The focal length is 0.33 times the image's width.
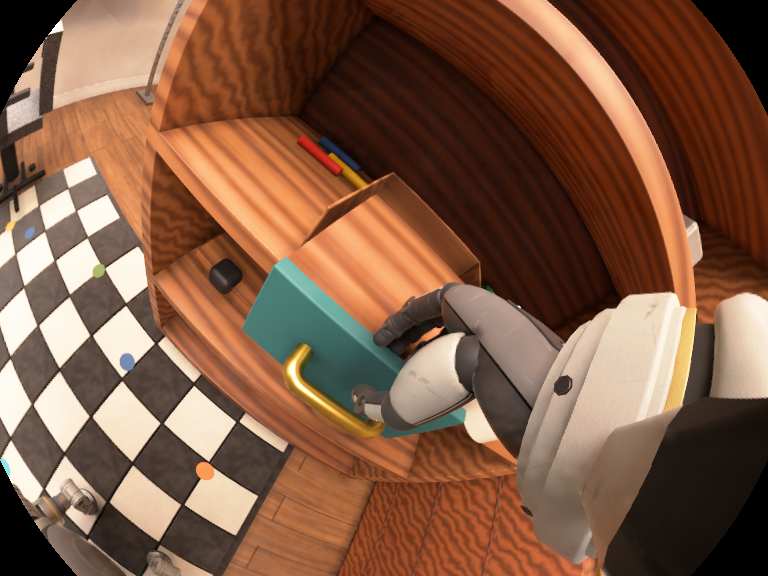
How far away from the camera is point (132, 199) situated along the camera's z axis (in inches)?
32.42

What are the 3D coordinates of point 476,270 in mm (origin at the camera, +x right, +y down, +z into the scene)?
(158, -30, 412)

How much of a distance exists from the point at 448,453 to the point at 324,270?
71.4cm

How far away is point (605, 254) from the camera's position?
436 millimetres

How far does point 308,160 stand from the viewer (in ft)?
1.50

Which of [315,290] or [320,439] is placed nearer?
[315,290]

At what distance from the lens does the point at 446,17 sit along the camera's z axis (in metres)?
0.17

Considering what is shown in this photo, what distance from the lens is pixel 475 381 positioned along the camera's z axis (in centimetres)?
6.5

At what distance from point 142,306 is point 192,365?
33.3cm

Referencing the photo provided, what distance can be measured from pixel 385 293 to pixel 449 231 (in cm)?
25.2

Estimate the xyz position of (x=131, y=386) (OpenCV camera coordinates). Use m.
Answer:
(-0.905, 0.353, 0.534)

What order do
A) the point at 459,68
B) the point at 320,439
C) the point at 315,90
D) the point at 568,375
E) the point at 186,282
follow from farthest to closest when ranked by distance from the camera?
the point at 320,439 → the point at 186,282 → the point at 315,90 → the point at 459,68 → the point at 568,375

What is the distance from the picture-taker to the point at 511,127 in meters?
0.43

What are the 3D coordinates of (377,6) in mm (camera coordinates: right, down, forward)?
(-13, -547, 271)

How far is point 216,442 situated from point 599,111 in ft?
3.89

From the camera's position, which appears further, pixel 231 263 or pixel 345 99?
pixel 231 263

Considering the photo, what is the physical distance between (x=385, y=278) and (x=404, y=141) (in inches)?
17.57

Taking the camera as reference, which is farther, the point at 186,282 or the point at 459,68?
the point at 186,282

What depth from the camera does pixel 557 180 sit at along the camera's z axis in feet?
1.48

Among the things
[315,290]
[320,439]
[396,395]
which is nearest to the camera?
[396,395]

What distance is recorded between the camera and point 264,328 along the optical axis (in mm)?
196

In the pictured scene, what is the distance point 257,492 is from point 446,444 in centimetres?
71.9

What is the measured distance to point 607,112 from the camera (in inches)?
4.14
